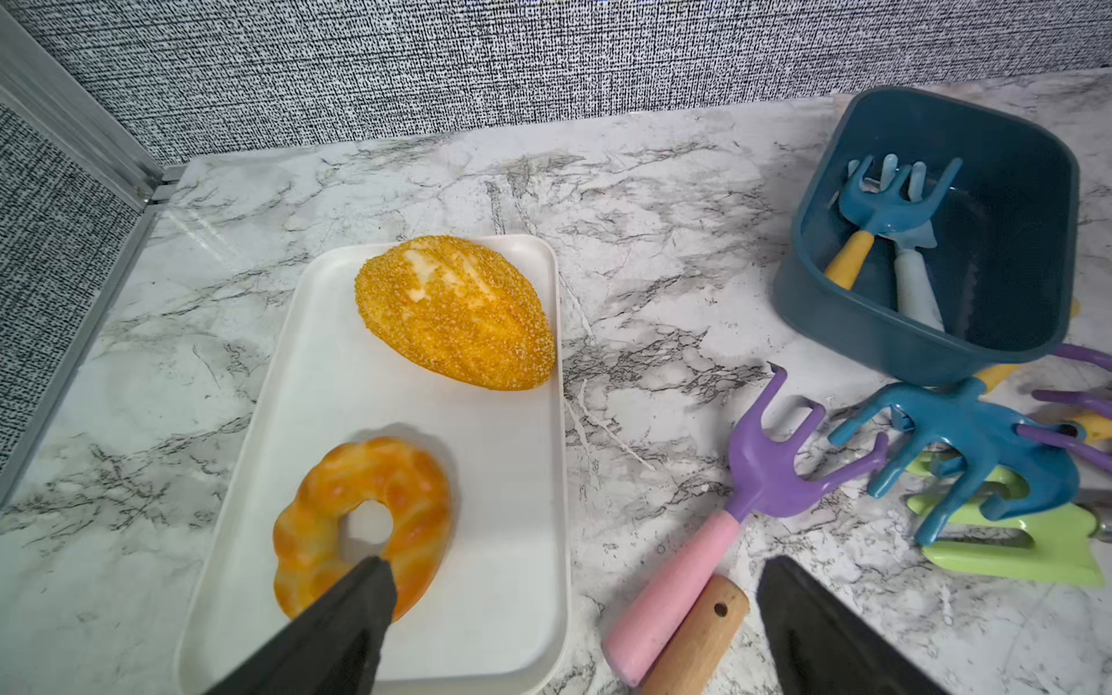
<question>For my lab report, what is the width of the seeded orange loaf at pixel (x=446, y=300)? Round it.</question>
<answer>Somewhere near 0.09 m.</answer>
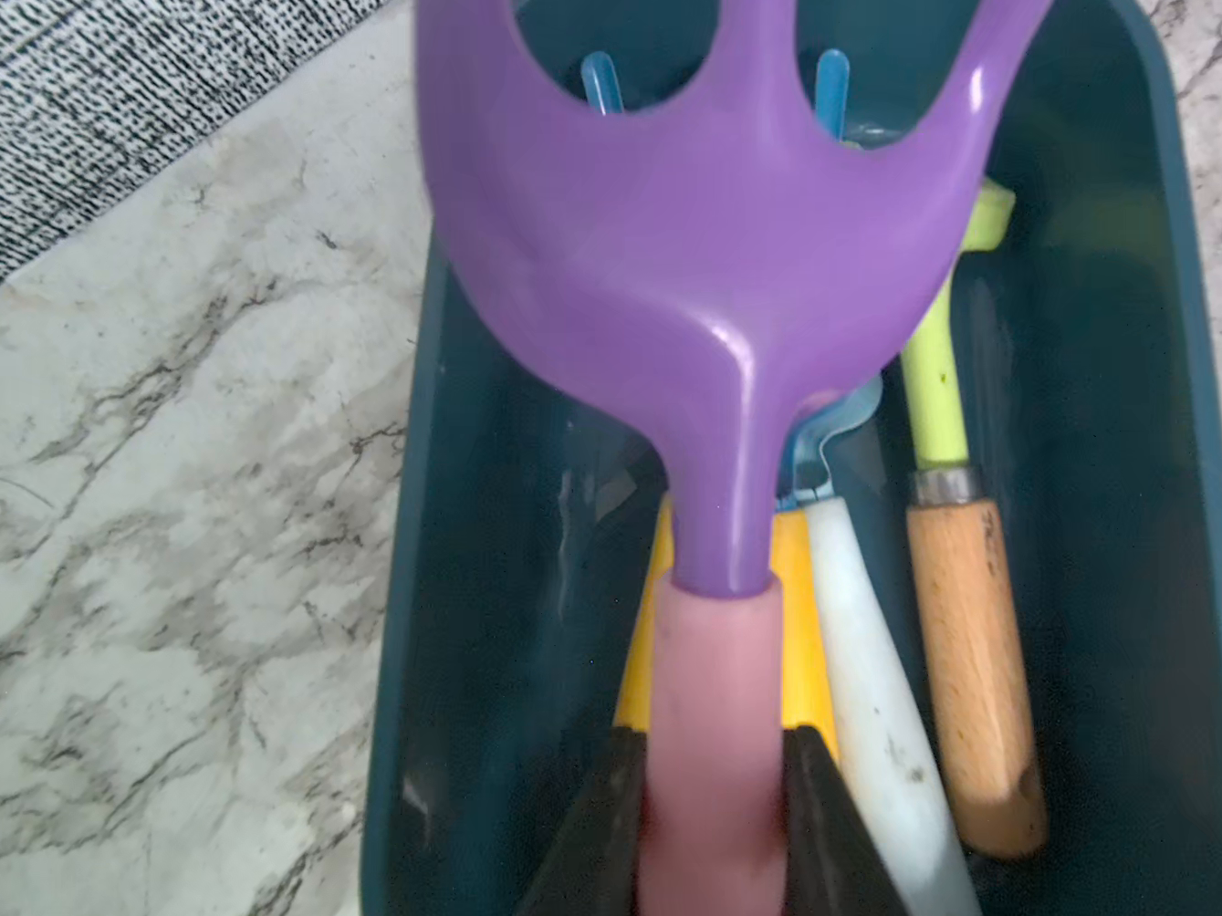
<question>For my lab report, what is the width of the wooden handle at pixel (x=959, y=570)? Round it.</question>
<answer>Somewhere near 0.02 m.</answer>
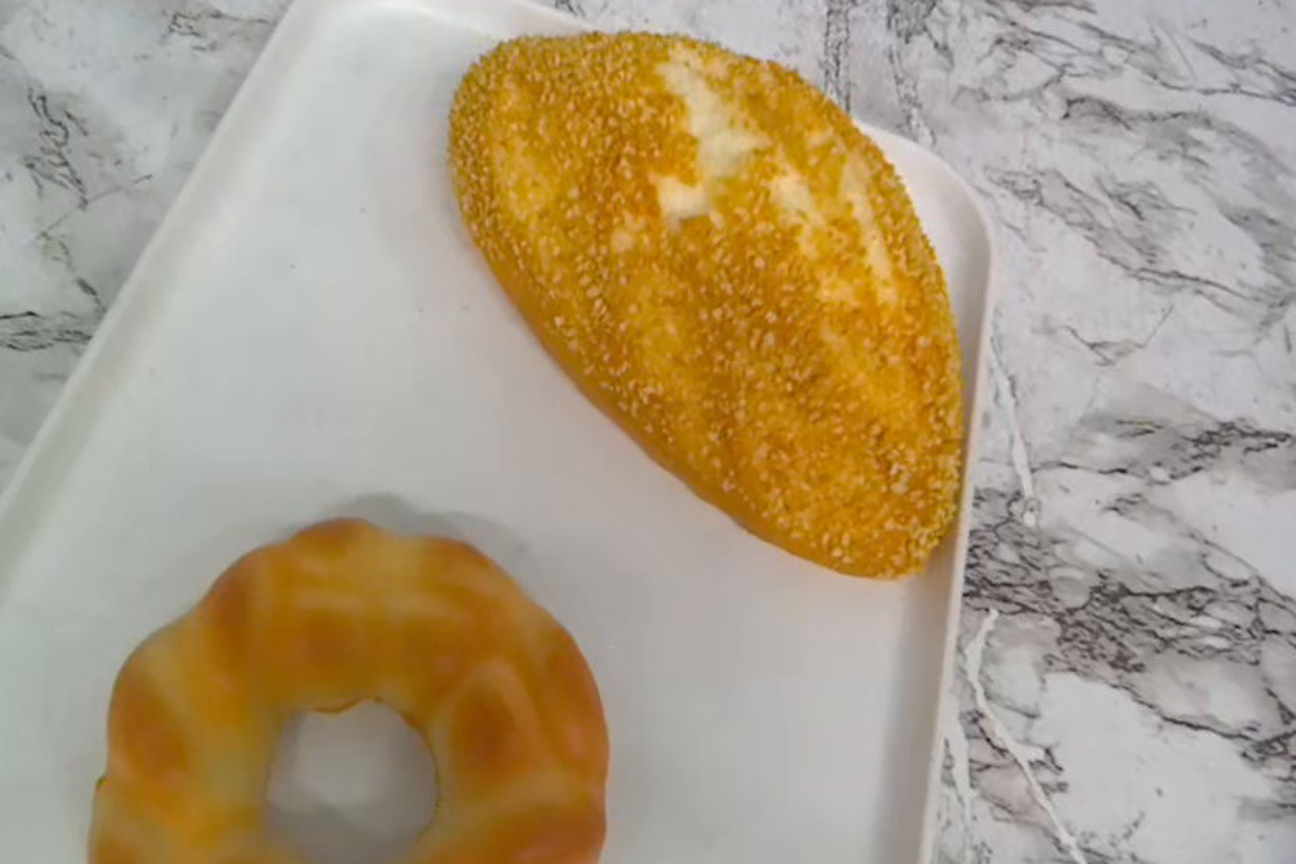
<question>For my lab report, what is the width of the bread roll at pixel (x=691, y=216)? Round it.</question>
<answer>Somewhere near 0.09 m.</answer>
